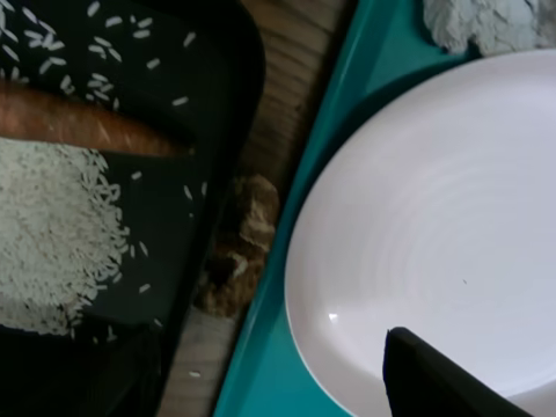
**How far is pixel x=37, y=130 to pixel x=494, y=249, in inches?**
Close to 7.8 in.

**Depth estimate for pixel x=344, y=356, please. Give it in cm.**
Looks like 18.6 cm.

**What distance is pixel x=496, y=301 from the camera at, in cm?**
About 18.1 cm from the camera.

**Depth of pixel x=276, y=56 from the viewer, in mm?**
Roughly 153 mm.

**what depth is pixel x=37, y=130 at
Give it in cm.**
14.0 cm, roughly.

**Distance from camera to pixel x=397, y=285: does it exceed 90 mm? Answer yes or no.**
Yes.

